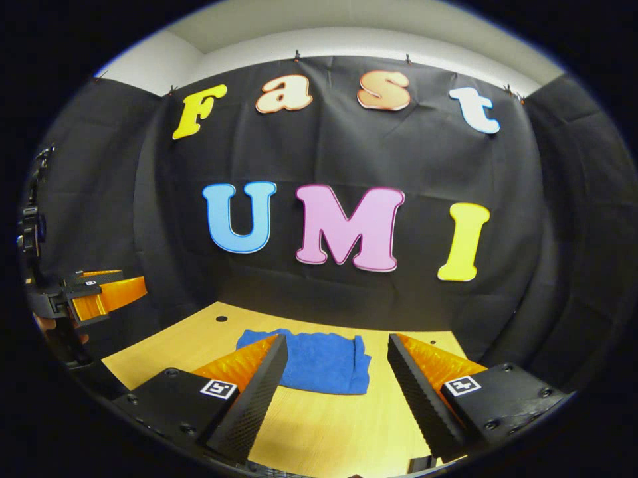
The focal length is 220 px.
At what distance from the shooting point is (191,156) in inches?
31.99

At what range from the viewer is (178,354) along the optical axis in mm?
515

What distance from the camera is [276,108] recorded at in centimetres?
68.8

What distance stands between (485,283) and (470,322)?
0.709 feet

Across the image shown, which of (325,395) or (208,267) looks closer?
(325,395)

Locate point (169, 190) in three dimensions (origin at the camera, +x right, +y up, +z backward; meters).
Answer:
(-0.766, 0.287, -0.863)

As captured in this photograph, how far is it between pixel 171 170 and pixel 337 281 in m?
1.027

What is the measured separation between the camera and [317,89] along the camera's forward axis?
2.067 ft

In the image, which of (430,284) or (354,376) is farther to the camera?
(430,284)

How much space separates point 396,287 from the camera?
717 mm

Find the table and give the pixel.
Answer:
(324,431)

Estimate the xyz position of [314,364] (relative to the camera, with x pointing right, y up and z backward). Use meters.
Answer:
(-0.017, -0.443, -0.554)

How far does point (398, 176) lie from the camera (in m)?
0.641

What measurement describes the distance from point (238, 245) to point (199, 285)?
1.382 feet

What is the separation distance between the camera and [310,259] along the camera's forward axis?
0.771 m

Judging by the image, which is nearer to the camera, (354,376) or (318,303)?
(354,376)

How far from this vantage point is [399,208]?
660mm

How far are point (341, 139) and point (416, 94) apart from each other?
389 millimetres
